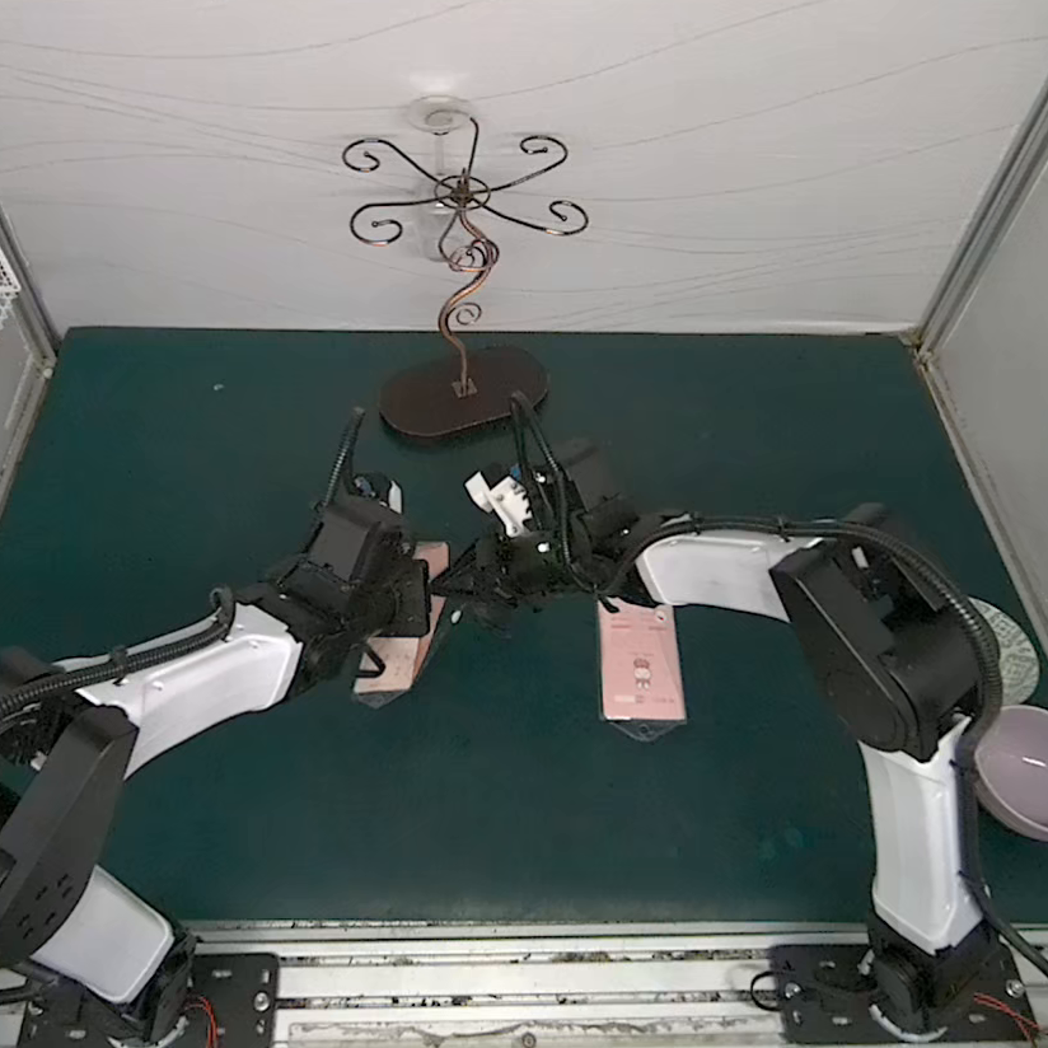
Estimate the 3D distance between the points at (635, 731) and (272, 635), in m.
0.431
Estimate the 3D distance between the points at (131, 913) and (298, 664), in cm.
18.3
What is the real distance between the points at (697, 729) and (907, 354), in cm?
63.5
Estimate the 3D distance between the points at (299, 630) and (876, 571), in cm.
39.0
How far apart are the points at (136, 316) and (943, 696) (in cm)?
103.7
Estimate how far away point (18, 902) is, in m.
0.433
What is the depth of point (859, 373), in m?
1.221
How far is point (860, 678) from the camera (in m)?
0.543
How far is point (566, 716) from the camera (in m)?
0.908
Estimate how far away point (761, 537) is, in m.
0.643
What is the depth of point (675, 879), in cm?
82.6
